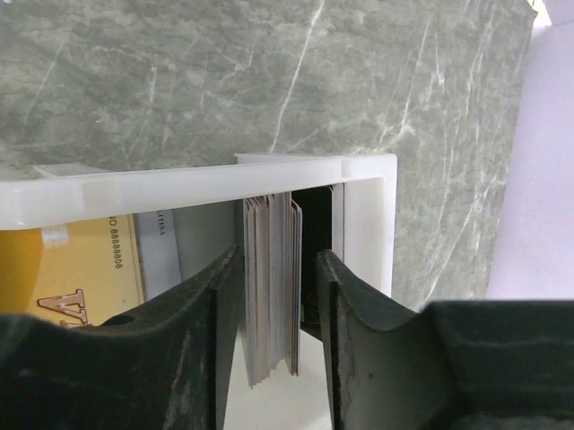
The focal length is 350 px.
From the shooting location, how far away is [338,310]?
8.7 centimetres

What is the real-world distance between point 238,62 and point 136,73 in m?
0.055

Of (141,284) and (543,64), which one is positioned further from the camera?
(543,64)

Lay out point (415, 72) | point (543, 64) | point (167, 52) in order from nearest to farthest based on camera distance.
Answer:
point (167, 52), point (415, 72), point (543, 64)

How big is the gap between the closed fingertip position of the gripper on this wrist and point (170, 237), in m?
0.066

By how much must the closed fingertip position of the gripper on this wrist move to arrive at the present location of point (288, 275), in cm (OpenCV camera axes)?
(0.1, 1.1, 0.6)

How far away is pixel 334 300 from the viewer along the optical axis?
0.305 ft

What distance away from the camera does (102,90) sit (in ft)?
0.491

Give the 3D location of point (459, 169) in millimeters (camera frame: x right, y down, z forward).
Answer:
(176, -45, 373)

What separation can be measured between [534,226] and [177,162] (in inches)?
19.89

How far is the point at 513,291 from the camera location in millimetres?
504

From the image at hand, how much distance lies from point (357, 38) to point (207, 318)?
224 millimetres

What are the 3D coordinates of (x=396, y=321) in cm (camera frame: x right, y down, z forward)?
(1.2, 1.2, 4.0)

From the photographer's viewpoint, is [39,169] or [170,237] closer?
[39,169]

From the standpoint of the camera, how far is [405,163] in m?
0.305

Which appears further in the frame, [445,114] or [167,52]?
[445,114]

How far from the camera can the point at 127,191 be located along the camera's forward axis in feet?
0.311

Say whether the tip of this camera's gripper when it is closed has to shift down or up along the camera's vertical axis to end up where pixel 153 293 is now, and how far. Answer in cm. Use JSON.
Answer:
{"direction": "down", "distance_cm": 2.4}

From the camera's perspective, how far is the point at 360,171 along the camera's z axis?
0.149 meters

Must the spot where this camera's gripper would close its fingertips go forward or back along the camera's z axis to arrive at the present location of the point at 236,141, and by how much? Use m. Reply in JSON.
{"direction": "forward", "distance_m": 0.046}

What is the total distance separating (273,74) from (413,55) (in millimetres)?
148

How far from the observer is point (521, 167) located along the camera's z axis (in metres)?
0.497

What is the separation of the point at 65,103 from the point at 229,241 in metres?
0.101

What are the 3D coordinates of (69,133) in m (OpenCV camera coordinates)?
(-0.093, -0.033, 0.144)

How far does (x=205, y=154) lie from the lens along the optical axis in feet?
0.606

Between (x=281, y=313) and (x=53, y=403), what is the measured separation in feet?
0.401

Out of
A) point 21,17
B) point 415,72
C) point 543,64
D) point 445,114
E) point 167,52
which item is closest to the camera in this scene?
point 21,17
